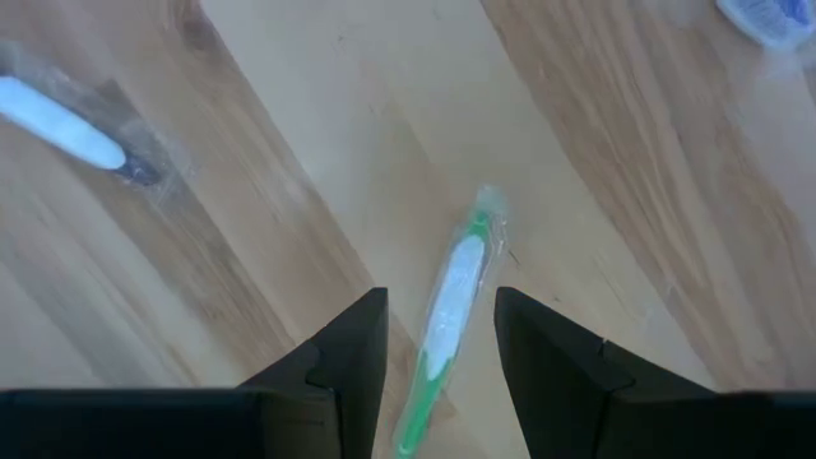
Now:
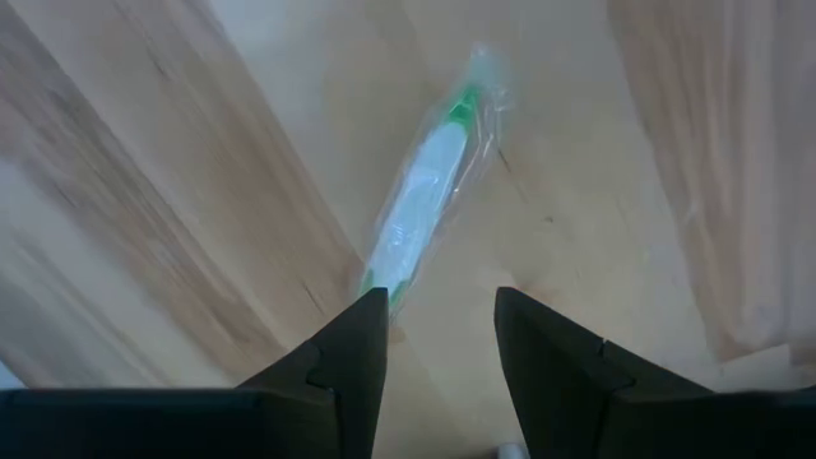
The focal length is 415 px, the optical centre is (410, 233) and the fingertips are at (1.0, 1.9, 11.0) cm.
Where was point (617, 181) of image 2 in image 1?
[603, 265]
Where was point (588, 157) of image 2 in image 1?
[576, 249]
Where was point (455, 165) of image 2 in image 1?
[478, 263]
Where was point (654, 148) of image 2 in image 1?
[623, 237]
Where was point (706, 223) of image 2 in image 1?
[685, 292]
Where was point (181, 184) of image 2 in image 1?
[283, 293]
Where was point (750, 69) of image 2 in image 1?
[679, 180]
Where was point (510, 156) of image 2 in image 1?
[517, 253]
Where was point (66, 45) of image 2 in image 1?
[222, 212]
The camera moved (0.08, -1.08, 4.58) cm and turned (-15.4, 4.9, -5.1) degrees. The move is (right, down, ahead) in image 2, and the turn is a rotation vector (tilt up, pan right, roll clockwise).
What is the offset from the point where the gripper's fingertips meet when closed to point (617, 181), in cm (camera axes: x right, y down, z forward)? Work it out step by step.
Same point in image 1: (603, 265)
Lens distortion: small
Without the rotation = (603, 265) rotated by (15.4, -4.9, 5.1) degrees = (564, 169)
Parallax in x = 564 - 617 = -53 px
Pixels from centre = 564 - 410 = 154 px
Depth = (focal length * move right - pixels from centre * move ahead) / parallax = (415 * 0.08 - 154 * 4.58) / (-53) = (33.2 - 705.32) / (-53) = -672.12 / (-53) = 12.7 cm
Right of the camera = (x - centre x) * depth / focal length = (617 - 410) * 12.7 / 415 = 6.3 cm
Down from the camera = (y - centre y) * depth / focal length = (181 - 233) * 12.7 / 415 = -1.6 cm
From the fingertips = (right, down, depth) - fingertips = (6.3, -1.6, 12.7) - (1.0, 1.9, 11.0) = (5.3, -3.5, 1.7) cm
Between the fingers? no
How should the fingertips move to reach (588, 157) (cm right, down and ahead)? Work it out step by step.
Same point in image 1: (576, 249)
Lens distortion: small
Without the rotation = (576, 249) rotated by (15.4, -4.9, 5.1) degrees = (542, 150)
Parallax in x = 542 - 588 = -46 px
Pixels from centre = 542 - 410 = 132 px
Depth = (focal length * move right - pixels from centre * move ahead) / parallax = (415 * 0.08 - 132 * 4.58) / (-46) = (33.2 - 604.56) / (-46) = -571.36 / (-46) = 12.4 cm
Right of the camera = (x - centre x) * depth / focal length = (588 - 410) * 12.4 / 415 = 5.3 cm
Down from the camera = (y - centre y) * depth / focal length = (157 - 233) * 12.4 / 415 = -2.3 cm
From the fingertips = (right, down, depth) - fingertips = (5.3, -2.3, 12.4) - (1.0, 1.9, 11.0) = (4.3, -4.2, 1.4) cm
Between the fingers? no
